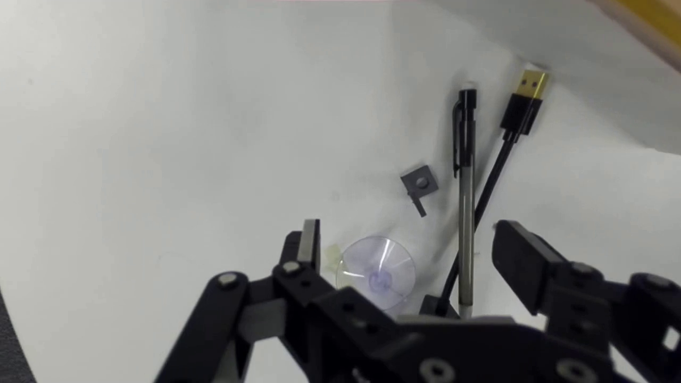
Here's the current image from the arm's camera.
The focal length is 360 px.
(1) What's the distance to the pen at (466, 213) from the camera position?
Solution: 8.1 in
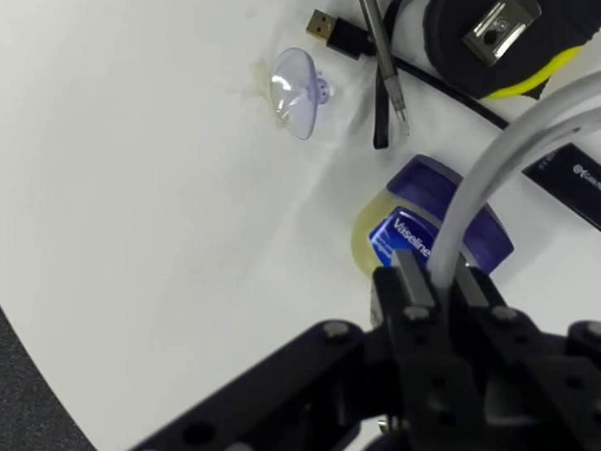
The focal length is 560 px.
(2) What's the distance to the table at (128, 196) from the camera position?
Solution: 13.2 in
